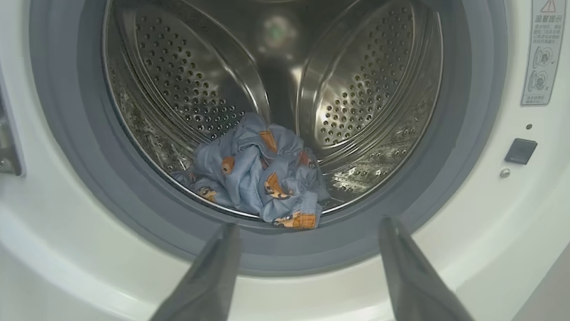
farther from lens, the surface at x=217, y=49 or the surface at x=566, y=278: the surface at x=566, y=278
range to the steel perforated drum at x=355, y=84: 0.590 meters
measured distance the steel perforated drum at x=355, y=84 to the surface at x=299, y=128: 0.121 meters
